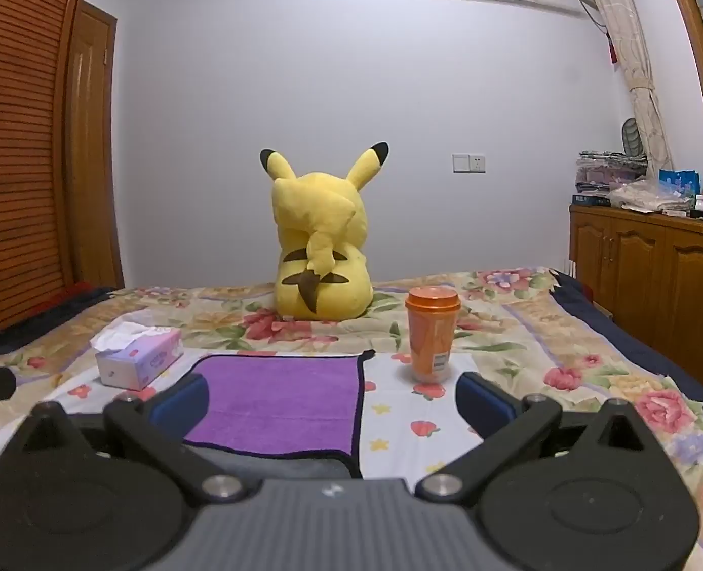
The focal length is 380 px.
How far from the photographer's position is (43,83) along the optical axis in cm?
70.9

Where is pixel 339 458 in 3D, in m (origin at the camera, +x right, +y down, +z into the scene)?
(-0.010, 0.165, 0.332)

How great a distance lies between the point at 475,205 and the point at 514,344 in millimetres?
1271

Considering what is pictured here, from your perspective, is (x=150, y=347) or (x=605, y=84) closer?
(x=150, y=347)

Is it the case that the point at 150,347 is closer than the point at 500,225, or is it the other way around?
the point at 150,347

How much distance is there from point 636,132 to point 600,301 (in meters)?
0.951

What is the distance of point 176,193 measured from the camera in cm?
183.3

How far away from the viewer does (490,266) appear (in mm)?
1877

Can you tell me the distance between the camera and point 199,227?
187.4 cm

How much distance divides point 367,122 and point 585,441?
186.6 cm

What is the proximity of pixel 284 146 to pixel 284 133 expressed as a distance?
0.069 metres

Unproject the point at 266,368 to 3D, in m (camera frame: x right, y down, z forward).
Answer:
(-0.140, 0.136, 0.595)

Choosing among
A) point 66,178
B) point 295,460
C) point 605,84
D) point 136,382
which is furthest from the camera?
point 605,84

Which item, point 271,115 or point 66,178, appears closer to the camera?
point 66,178

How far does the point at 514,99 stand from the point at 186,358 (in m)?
1.889

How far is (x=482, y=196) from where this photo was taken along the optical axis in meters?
1.786

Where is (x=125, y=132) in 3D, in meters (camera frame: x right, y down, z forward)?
(-1.297, -0.892, 1.751)

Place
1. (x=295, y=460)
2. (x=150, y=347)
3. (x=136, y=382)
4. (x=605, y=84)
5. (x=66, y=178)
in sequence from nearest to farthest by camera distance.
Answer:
(x=295, y=460), (x=136, y=382), (x=150, y=347), (x=66, y=178), (x=605, y=84)

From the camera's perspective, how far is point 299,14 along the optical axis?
1.585 meters

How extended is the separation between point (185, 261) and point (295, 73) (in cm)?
116.5

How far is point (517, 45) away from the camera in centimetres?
157.0

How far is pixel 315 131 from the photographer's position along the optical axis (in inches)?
68.78

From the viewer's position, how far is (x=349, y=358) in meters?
0.629
